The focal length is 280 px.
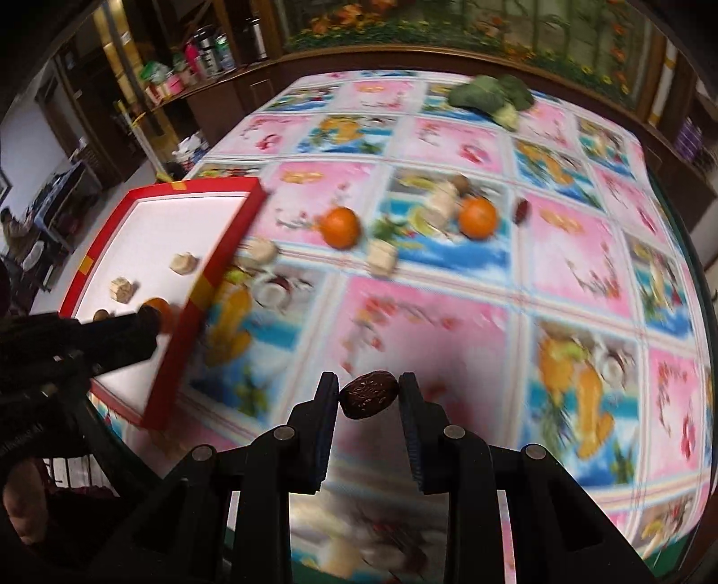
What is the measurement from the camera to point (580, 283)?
0.631 feet

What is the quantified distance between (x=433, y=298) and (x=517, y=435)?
4.57 inches

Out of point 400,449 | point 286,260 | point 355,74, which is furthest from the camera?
point 355,74

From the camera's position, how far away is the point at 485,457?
64mm

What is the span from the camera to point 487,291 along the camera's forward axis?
7.81 inches

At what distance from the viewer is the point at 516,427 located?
150mm

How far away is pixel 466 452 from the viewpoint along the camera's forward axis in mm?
68

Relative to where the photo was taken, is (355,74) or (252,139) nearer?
(252,139)

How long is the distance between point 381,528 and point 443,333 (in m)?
0.138

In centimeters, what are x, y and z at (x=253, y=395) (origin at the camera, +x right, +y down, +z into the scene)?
(-8.0, 6.1, 17.8)

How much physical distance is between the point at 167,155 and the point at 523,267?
2.404 metres

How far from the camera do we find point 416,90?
0.381m

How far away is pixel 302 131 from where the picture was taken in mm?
346

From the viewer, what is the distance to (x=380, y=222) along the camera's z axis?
24.0cm

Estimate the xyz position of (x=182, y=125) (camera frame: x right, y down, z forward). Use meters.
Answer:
(-1.325, -1.327, 1.334)

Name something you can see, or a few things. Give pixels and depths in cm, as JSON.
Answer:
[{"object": "glossy pink-and-blue fruit-print cloth", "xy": [449, 315], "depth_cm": 19.3}, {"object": "green leafy vegetable", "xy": [489, 97], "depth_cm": 29.6}, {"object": "small dark red date", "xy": [522, 211], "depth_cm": 21.8}]

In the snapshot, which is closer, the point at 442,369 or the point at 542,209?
the point at 442,369

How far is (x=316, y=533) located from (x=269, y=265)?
21.3cm
